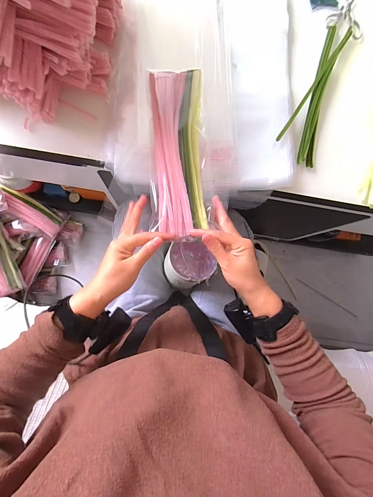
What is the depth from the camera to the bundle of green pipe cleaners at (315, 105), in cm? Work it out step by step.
Edge pixels: (335, 30), (296, 162)
Physical size across the view ≈ 25.7 cm
Size in the image = √((335 − 296)² + (162 − 30)²) = 138 px
Focal length ≈ 250 px
Depth = focal length × physical size / size in the image = 250 × 25.7 / 138 = 46.6 cm
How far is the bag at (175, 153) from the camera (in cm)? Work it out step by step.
Edge pixels: (175, 71), (181, 237)
Physical size across the view ≈ 26.3 cm
Size in the image = √((181 − 175)² + (237 − 71)²) = 166 px
Depth = focal length × physical size / size in the image = 250 × 26.3 / 166 = 39.6 cm
